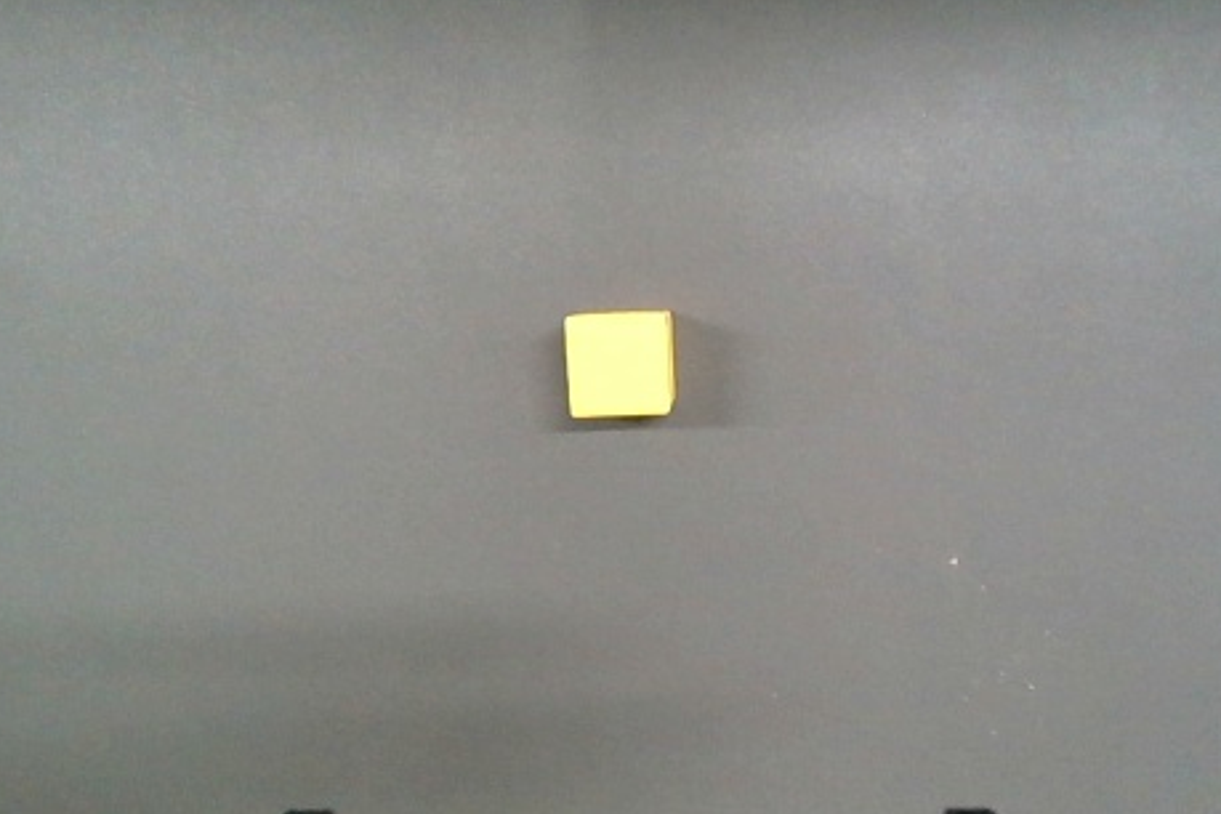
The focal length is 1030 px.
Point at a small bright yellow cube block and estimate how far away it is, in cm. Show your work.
Location: (618, 352)
Opposite edges: (568, 366), (674, 363)
Span in the image = sqrt((674 - 568)^2 + (366 - 363)^2) = 106 px
Physical span: about 5.2 cm
Distance = focal length * physical span / span in the image = 1030 * 5.2 / 106 = 50.5 cm
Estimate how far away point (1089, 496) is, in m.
0.562
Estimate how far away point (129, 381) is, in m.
0.568
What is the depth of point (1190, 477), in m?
0.559
